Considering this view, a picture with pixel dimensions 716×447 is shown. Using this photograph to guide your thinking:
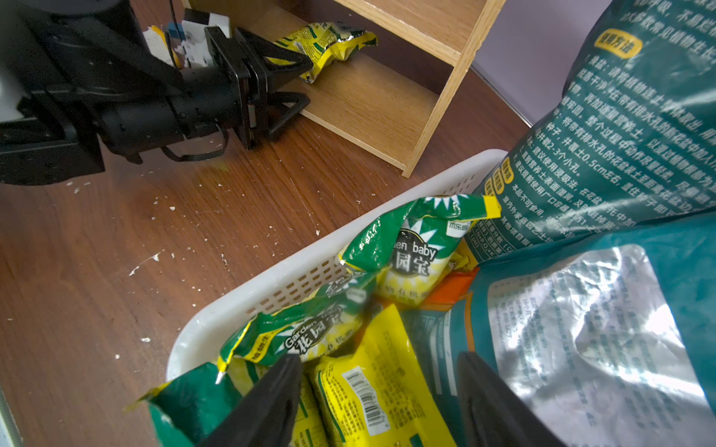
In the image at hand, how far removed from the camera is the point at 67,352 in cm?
23.0

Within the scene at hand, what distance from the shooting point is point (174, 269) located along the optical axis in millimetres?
272

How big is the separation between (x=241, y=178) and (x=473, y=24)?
30.4 centimetres

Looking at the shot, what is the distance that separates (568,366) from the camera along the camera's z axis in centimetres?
12.5

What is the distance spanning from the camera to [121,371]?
0.232 meters

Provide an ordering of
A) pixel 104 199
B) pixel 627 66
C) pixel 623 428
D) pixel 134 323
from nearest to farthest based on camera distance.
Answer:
pixel 623 428
pixel 627 66
pixel 134 323
pixel 104 199

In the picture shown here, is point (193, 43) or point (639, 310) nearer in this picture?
point (639, 310)

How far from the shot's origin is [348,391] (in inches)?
6.23

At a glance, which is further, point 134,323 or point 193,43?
point 193,43

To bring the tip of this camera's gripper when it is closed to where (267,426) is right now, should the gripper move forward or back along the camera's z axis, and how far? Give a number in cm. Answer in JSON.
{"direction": "back", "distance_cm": 2.5}

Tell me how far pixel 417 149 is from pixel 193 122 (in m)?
0.262

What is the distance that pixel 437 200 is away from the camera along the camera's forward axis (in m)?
0.160

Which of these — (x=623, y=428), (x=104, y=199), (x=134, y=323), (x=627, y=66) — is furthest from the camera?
(x=104, y=199)

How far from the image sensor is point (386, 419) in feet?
0.485

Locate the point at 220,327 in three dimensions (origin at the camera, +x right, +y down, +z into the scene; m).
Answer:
(-0.096, 0.066, 0.169)

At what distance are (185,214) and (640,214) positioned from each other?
0.399m

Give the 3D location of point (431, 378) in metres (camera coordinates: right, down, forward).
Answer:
(0.046, 0.095, 0.165)

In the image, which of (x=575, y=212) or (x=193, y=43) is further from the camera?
(x=193, y=43)

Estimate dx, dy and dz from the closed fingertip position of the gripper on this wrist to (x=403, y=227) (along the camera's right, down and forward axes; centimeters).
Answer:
(2.7, -4.8, 7.4)

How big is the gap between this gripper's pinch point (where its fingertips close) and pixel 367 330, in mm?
77

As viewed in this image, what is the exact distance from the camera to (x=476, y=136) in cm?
45.0

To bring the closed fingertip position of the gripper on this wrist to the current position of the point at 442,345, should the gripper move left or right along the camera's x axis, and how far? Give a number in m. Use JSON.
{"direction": "right", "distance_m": 0.053}

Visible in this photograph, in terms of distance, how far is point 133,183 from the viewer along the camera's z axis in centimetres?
29.8

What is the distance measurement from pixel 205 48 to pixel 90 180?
0.194 m

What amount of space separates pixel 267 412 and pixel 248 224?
0.266 metres

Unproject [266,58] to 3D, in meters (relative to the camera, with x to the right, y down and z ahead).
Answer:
(-0.113, -0.183, 0.297)

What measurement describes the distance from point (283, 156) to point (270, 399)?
12.68 inches
